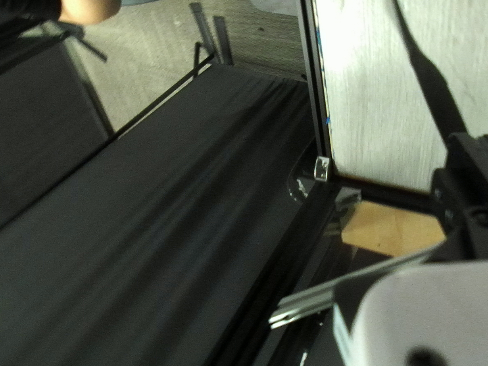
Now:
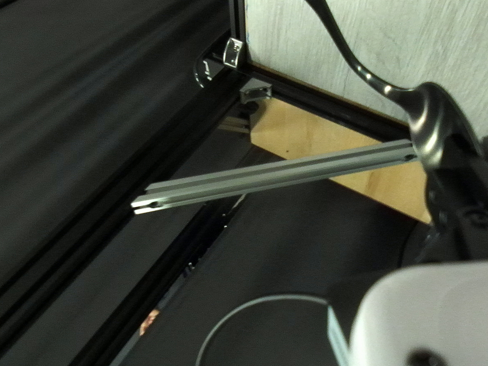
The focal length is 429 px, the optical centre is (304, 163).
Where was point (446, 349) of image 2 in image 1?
on the gripper
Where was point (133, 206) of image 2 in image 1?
[270, 322]
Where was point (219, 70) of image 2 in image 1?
[312, 185]
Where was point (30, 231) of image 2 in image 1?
[146, 355]
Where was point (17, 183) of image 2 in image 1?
[128, 311]
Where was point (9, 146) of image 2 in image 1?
[117, 277]
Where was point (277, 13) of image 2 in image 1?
[359, 132]
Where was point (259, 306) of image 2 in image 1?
out of view
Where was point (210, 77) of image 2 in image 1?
[306, 193]
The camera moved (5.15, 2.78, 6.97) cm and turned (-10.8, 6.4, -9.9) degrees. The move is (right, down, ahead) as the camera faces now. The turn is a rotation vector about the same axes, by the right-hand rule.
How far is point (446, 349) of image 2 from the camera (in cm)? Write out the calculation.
Same point in image 1: it moves with the camera, so can't triangulate
Depth by eye ≈ 6.9 cm
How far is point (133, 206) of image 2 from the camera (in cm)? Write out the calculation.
Same point in image 1: (270, 322)
Lens distortion: small
With the camera's turn undone = (270, 322) rotated by (10.8, -6.4, 9.9) degrees = (205, 225)
Shift in x = 205 - 133 = 72 px
Pixels from centre = 205 - 304 = -99 px
Depth = (focal length · move right - pixels from centre · move ahead) / shift = (429 · 5.15 - (-99) · 6.97) / 72 = (2209.35 - (-690.03)) / 72 = 2899.38 / 72 = 40.3 cm
